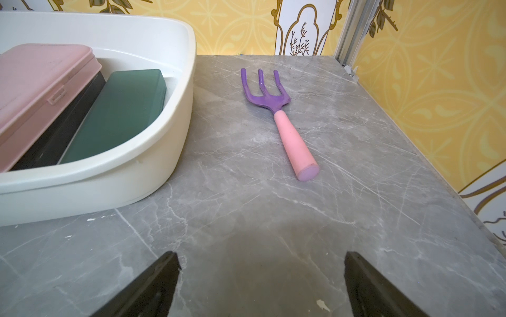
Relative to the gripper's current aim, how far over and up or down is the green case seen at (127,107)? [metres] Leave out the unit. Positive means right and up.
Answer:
[-0.160, 0.044]
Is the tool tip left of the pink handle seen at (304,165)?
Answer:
Yes.
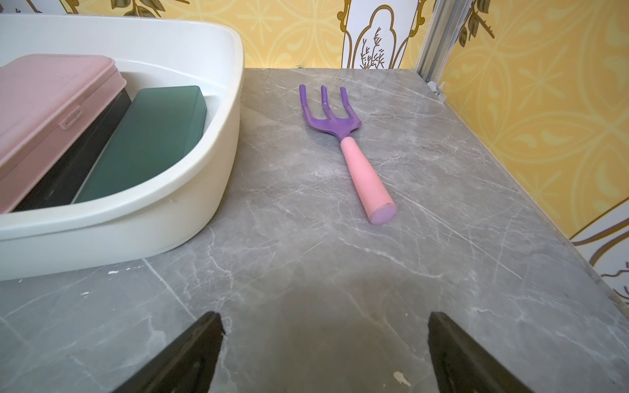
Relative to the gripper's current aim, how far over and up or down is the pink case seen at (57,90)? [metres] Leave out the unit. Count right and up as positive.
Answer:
[-0.235, 0.079]
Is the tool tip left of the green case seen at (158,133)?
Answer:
No.
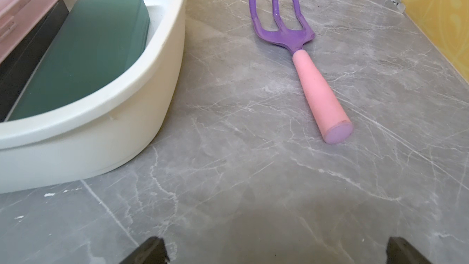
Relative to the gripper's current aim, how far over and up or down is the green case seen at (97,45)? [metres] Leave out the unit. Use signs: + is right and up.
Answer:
[-0.160, 0.044]
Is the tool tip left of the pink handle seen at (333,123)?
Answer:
Yes.
